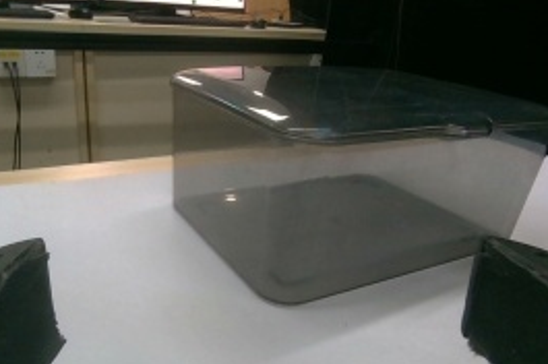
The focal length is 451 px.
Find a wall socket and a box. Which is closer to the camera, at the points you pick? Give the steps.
Wall socket: pixel (24, 63), depth ≈ 127.8 cm
Box: pixel (352, 175), depth ≈ 23.0 cm
Depths: 23.0 < 127.8
Closer to the camera: box
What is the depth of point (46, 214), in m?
0.337
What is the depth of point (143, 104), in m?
1.554
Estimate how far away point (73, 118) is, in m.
1.448
